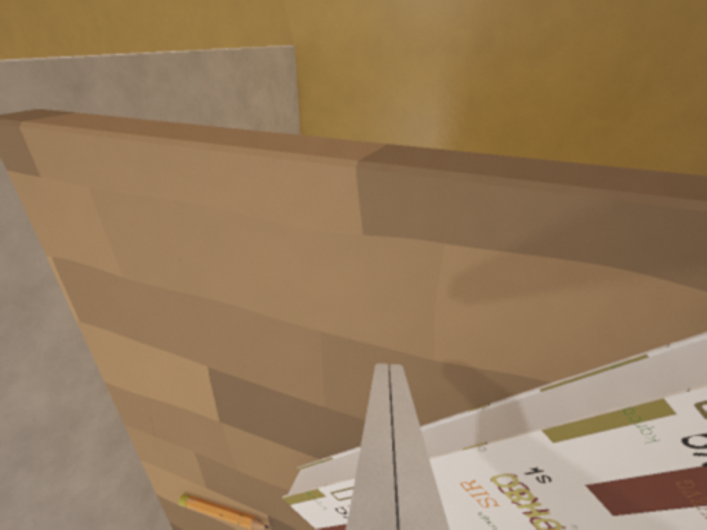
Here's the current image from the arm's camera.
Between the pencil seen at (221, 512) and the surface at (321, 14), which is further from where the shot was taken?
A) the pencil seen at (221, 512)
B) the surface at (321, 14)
B
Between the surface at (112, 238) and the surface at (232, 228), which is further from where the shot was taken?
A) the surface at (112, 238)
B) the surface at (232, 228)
A
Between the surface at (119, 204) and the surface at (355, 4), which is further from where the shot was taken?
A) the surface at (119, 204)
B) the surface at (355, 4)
B
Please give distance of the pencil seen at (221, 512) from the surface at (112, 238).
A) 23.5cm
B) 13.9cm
A
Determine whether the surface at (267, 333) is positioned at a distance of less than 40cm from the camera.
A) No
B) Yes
B
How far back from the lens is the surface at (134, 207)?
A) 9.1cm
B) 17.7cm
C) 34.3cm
B
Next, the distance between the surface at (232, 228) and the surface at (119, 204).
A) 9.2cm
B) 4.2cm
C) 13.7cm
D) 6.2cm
D
